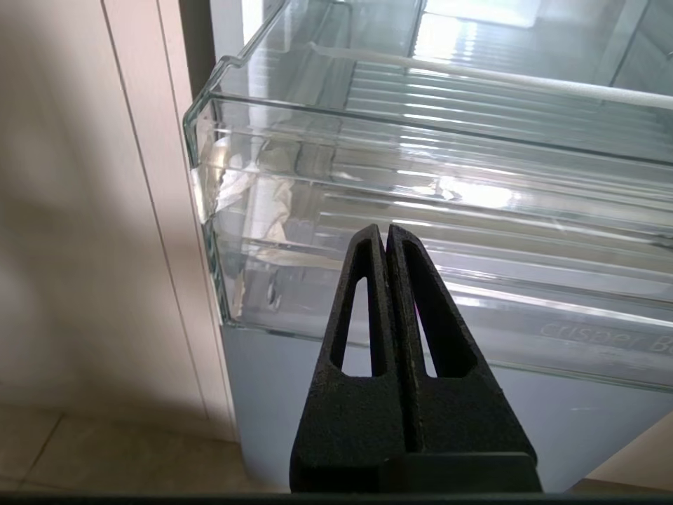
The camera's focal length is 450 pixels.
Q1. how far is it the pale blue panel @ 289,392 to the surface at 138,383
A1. 40.2 cm

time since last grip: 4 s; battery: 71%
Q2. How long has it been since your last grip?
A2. It has been 4 seconds since my last grip.

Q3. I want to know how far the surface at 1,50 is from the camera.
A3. 45.2 cm

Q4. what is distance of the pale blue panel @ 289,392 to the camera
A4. 68.7 cm

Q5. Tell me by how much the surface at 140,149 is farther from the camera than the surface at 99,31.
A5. 8.7 cm

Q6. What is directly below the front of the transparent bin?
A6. A pale bluish-grey surface

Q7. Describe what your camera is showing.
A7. My black gripper points toward a clear crisper drawer that looks like part of a fridge, with a light-coloured panel to the left and tiled floor below.

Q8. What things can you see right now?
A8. I can see a clear plastic drawer, a pale panel, a tiled floor and my black gripper fingers.

